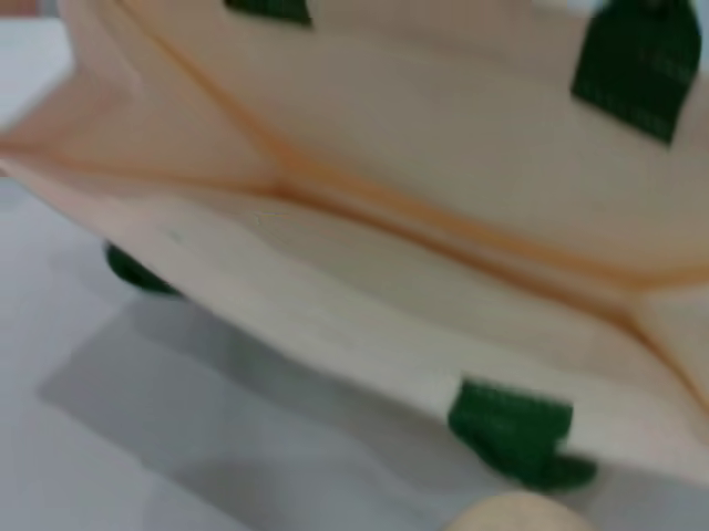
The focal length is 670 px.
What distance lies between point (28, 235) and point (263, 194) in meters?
0.161

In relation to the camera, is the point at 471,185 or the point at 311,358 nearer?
the point at 311,358

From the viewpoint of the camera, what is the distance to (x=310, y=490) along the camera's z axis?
12.47 inches

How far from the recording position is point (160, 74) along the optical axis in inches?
13.40

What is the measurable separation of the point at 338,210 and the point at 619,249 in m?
0.158

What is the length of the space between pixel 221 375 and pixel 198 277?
112 mm

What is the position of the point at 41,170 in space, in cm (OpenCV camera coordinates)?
(-14.0, -4.2, 29.7)

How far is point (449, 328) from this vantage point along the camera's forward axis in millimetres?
318

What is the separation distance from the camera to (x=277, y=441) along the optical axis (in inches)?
13.20

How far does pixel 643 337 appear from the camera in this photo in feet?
1.134

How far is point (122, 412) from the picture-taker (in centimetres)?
33.9

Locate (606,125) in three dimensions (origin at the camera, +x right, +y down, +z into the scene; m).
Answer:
(0.100, -0.058, 0.277)

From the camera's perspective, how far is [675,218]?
304 millimetres

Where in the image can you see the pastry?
(514,516)

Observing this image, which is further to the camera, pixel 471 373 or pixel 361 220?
pixel 361 220

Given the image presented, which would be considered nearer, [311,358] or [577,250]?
[311,358]

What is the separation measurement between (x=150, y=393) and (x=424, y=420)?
144 mm

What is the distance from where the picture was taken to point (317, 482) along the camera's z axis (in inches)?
12.60
